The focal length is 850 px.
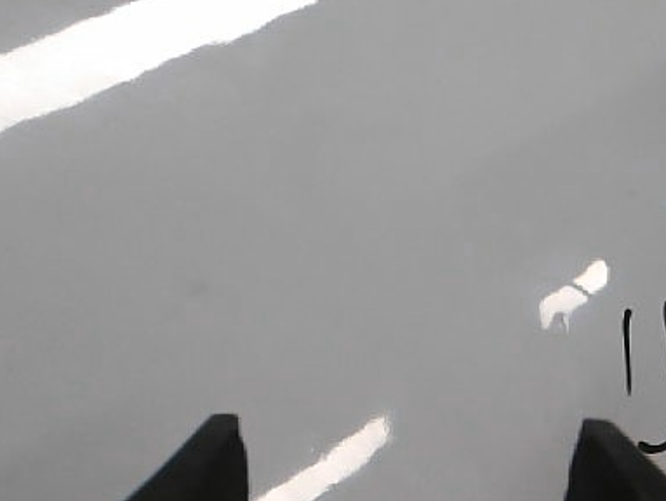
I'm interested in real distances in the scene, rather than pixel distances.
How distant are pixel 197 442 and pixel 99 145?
0.519 ft

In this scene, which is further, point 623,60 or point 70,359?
point 623,60

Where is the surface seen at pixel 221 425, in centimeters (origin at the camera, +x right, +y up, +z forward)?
(-1.4, -2.2, 11.0)

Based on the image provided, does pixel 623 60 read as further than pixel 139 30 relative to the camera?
Yes

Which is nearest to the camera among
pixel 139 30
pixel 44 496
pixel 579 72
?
pixel 44 496

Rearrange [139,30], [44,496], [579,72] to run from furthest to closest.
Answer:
[579,72] > [139,30] > [44,496]

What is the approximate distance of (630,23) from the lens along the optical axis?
324mm

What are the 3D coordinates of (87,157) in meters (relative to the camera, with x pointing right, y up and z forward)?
(-0.067, 0.026, 0.243)

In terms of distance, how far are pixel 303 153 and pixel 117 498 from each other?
11.0 centimetres

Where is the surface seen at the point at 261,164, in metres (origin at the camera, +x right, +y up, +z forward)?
(-0.021, 0.026, 0.259)

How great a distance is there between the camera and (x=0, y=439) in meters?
0.221

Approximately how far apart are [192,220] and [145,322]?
0.104ft

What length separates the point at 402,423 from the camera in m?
0.249

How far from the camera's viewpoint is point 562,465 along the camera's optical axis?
265 millimetres

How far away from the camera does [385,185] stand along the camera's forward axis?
268 millimetres

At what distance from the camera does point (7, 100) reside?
0.239 meters

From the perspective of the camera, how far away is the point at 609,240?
29.2 centimetres

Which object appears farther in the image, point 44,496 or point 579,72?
point 579,72

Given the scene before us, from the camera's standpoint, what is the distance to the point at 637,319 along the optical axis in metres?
0.290

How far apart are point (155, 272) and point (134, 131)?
41 mm

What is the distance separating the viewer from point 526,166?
0.945ft

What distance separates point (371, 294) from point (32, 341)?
92 millimetres

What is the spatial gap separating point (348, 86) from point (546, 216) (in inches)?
3.14
